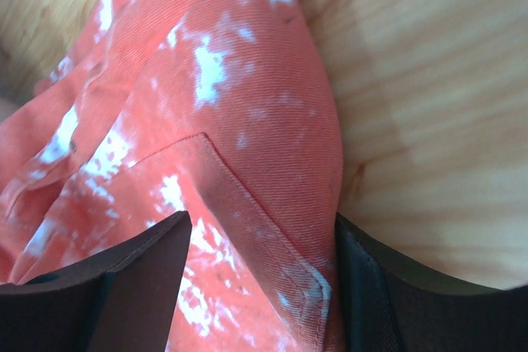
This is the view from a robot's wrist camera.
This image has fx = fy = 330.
Prompt: Sideways move to line up with the red cloth at (201, 109), please. Report lengths in cm.
Response: 2.1 cm left

Prompt: How far forward until the jaws are level with the red cloth at (201, 109) in cm?
Response: 2.3 cm

